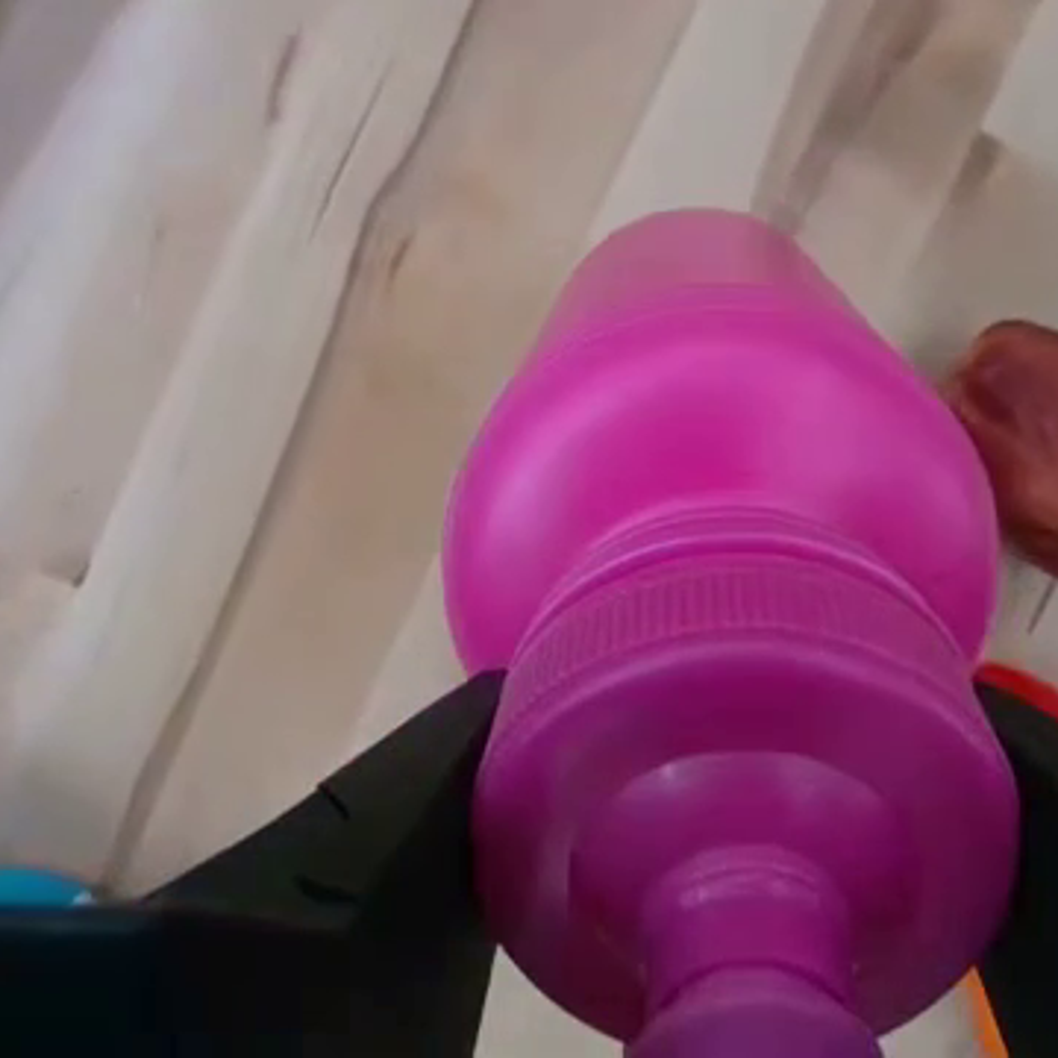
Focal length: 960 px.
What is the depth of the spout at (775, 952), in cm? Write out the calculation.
Physical size ~ 1.6 cm
Opposite edges: (645, 952), (847, 952)
Apparent size = 847 - 645 = 202 px
Distance from the camera = focal length * physical size / apparent size = 960 * 1.6 / 202 = 7.6 cm
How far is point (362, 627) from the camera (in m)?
0.280
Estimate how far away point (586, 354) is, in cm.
10.9
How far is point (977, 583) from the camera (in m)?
0.112
